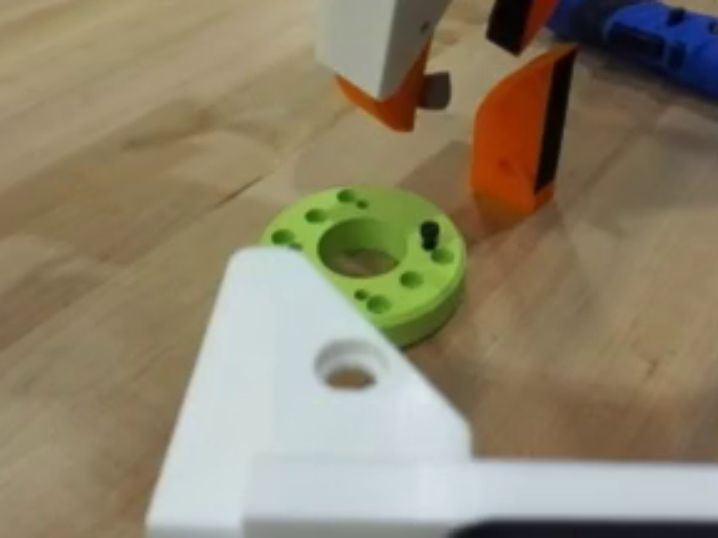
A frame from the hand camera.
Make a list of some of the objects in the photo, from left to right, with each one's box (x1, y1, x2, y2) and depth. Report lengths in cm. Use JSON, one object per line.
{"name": "green plastic ring", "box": [262, 187, 466, 346], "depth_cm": 40.2}
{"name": "orange plastic wedge", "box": [469, 45, 576, 217], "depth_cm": 43.5}

